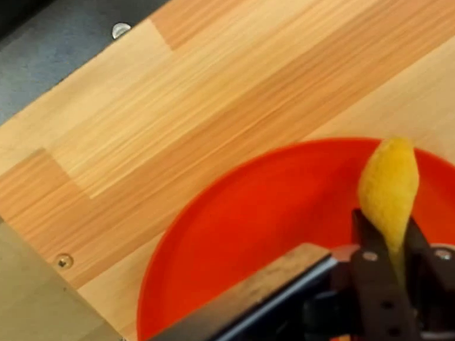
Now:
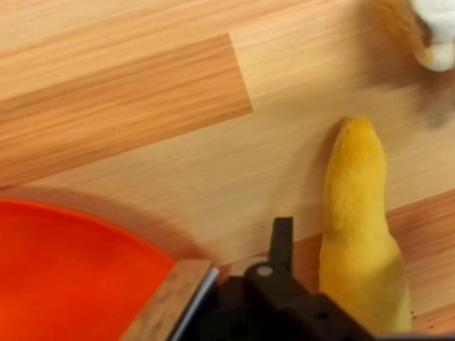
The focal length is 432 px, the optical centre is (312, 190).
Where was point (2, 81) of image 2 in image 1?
[281, 51]
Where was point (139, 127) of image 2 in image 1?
[388, 60]
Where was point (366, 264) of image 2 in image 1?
moved
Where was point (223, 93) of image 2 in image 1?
[452, 9]
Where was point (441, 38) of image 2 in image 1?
out of view
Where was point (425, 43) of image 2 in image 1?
out of view
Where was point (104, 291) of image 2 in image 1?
hidden
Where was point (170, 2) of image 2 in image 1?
out of view
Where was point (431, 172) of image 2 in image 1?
out of view
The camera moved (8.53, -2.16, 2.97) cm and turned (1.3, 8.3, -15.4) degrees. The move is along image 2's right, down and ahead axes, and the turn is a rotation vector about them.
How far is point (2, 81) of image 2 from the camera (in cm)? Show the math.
Match in image 1: (281, 51)
Lens distortion: small
With the camera's turn undone = (281, 51) rotated by (-1.3, -8.3, 15.4) degrees = (256, 48)
Disparity in x = 256 - 2 = 254 px
Pixels from centre = 256 - 312 = -56 px
Depth = (focal length * move right - pixels from centre * move ahead) / disparity = (432 * 8.53 - (-56) * 2.97) / 254 = (3684.96 - (-166.32)) / 254 = 3851.28 / 254 = 15.2 cm
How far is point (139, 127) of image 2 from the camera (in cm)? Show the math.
Match in image 1: (388, 60)
Lens distortion: small
With the camera's turn undone = (388, 60) rotated by (-1.3, -8.3, 15.4) degrees = (355, 89)
Disparity in x = 355 - 139 = 216 px
Pixels from centre = 355 - 312 = 43 px
Depth = (focal length * move right - pixels from centre * move ahead) / disparity = (432 * 8.53 - 43 * 2.97) / 216 = (3684.96 - 127.71) / 216 = 3557.25 / 216 = 16.5 cm
